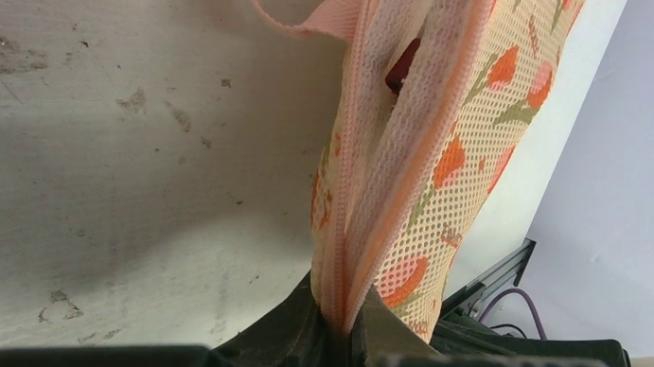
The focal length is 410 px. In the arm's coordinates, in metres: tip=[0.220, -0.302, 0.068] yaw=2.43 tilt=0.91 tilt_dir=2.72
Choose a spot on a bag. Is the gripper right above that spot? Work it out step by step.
Bag: pixel (418, 151)
Spot straight below the gripper: (243, 217)
Error right in the picture ≈ -0.003 m
Error up in the picture ≈ 0.060 m
Picture right, in the arm's axes = (cos(yaw), sin(yaw)) = (cos(2.43), sin(2.43)) = (-0.757, 0.653)
Picture up, in the arm's axes = (-sin(yaw), cos(yaw)) = (-0.653, -0.757)
Move = error right * picture right + error up * picture up = -0.003 * (-0.757, 0.653) + 0.060 * (-0.653, -0.757) = (-0.037, -0.047) m
New position = tip + move = (0.220, -0.302) + (-0.037, -0.047) = (0.183, -0.349) m
Distance to move = sqrt((-0.037)^2 + (-0.047)^2) = 0.060 m
Lined up (within 0.02 m)? 0.060 >= 0.02, so no
